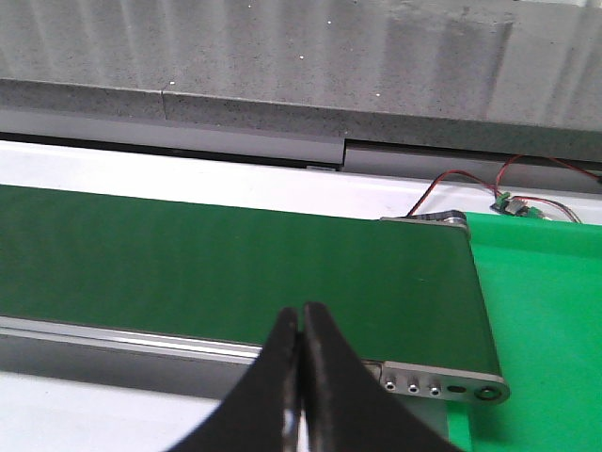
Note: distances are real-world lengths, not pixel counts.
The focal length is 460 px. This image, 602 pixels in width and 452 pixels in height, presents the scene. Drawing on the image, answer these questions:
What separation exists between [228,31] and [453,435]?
1.946 ft

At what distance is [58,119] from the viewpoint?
22.07 inches

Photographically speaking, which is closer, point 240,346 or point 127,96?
point 240,346

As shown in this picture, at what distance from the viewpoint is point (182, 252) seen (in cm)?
36.0

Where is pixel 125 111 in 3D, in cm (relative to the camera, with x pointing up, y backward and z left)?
(12.1, -53.5, 20.7)

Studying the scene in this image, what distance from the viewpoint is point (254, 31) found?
2.220ft

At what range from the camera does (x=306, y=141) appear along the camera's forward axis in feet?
1.77

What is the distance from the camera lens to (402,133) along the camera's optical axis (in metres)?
0.50

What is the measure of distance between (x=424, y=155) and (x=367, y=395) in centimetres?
48.3

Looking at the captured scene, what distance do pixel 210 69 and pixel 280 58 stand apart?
9.4cm

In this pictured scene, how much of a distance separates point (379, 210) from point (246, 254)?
19.3cm

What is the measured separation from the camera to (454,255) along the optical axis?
0.36m

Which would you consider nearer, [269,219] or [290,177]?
[269,219]

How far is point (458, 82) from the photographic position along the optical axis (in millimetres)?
554

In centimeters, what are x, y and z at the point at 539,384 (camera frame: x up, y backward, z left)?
(-12.4, -34.2, -17.3)

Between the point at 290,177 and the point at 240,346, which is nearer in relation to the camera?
the point at 240,346

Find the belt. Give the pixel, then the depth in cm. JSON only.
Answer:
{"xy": [236, 265], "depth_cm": 35.1}

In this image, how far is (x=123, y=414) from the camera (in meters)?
0.32
